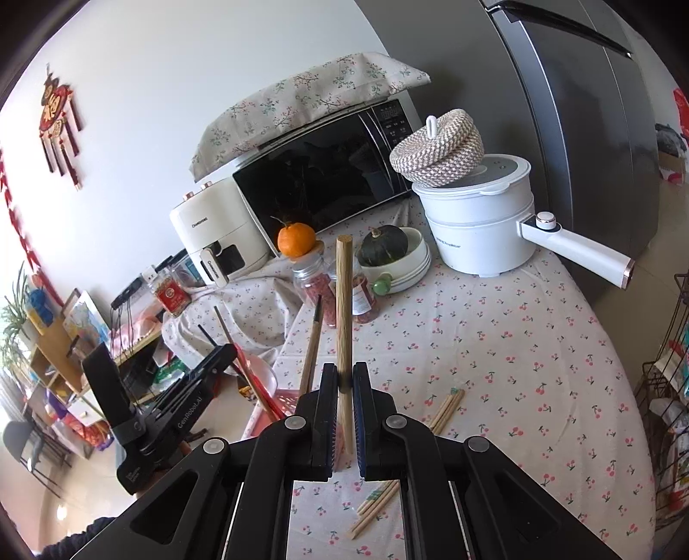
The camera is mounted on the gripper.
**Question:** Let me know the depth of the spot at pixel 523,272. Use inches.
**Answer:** The spot at pixel 523,272 sits about 16.0 in away.

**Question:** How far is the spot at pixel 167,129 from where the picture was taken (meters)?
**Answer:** It's roughly 0.647 m from the lens.

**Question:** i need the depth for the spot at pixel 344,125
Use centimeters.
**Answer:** It's roughly 51.6 cm from the lens.

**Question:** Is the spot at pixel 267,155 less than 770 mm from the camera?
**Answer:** yep

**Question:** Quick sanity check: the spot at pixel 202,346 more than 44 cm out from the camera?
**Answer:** yep

